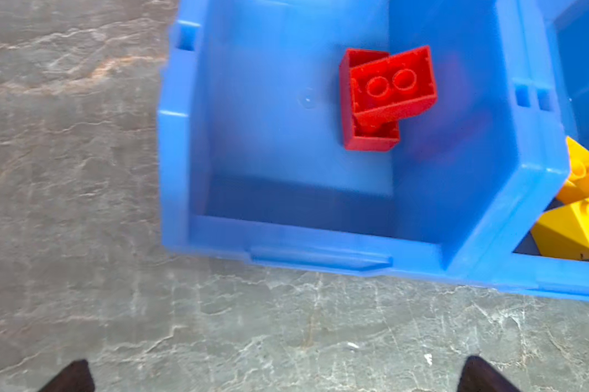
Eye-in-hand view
Input: Facing the camera, which way do I nudge the yellow lego at (579, 231) so it gets nearer the red lego at (387, 85), my right or left?
Output: Right.
Input: Once the image is turned upside down by a half-turn rotation, is the red lego at (387, 85) on the right or left of the yellow brick at (587, 166)?
Output: Right.
